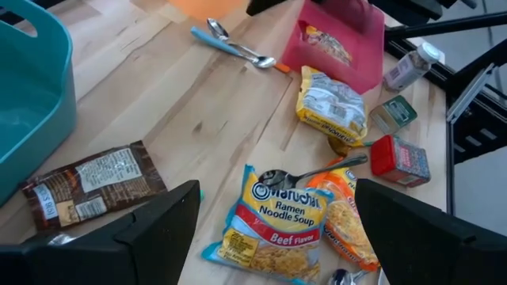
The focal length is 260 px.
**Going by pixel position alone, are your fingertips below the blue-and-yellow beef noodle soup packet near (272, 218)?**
no

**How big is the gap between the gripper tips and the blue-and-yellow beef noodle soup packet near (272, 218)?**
17.9 centimetres

